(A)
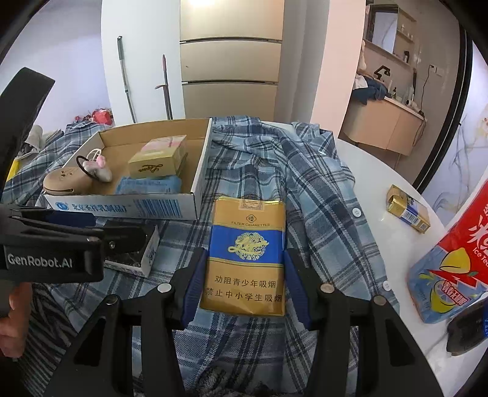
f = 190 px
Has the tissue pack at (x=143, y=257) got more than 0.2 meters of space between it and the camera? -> No.
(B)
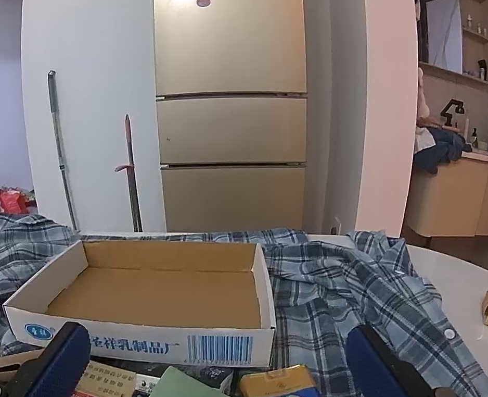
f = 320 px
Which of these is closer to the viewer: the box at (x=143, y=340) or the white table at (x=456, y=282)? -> The box.
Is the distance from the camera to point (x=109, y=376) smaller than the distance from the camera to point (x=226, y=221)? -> Yes.
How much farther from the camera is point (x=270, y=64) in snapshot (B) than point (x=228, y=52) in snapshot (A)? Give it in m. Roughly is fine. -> 0.32 meters.
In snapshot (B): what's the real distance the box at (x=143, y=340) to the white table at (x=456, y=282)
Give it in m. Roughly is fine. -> Approximately 0.41 meters.
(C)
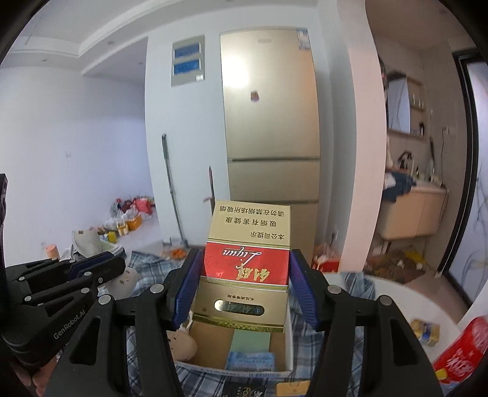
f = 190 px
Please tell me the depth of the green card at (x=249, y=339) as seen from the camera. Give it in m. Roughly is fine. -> Approximately 0.28 meters.
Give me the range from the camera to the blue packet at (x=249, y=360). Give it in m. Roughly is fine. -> Approximately 0.22 meters.
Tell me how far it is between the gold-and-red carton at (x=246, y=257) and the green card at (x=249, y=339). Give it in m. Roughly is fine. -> Approximately 0.27 meters.
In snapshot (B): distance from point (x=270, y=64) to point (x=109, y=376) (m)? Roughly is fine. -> Approximately 1.04 meters.
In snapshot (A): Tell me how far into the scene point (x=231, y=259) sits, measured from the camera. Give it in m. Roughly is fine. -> Approximately 0.12 meters.
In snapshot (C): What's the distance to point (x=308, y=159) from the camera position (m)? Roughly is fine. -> Approximately 0.96 meters.
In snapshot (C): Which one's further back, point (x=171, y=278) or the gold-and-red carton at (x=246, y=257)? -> The gold-and-red carton at (x=246, y=257).
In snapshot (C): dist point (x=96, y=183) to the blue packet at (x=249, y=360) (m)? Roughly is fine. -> Approximately 3.02 meters.
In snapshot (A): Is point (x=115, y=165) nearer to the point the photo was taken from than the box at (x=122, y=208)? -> No.
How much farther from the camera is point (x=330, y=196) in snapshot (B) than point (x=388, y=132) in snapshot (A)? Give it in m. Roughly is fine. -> 0.61 meters.
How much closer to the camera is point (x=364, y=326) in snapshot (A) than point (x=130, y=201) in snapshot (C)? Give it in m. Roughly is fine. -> 2.64 meters.
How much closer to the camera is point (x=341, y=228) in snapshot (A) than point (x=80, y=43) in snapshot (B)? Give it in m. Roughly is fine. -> 1.25 meters.
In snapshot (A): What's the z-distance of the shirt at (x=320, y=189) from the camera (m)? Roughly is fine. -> Approximately 0.18 meters.
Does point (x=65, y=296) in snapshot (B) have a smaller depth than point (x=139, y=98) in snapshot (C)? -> Yes.
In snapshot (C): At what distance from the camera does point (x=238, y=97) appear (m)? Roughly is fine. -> Approximately 0.90 meters.
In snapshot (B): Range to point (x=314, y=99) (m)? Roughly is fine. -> Approximately 1.58 meters.
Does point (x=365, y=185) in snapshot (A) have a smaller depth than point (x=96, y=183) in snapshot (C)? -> Yes.
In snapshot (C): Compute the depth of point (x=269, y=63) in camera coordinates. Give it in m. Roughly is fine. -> Approximately 0.81 meters.
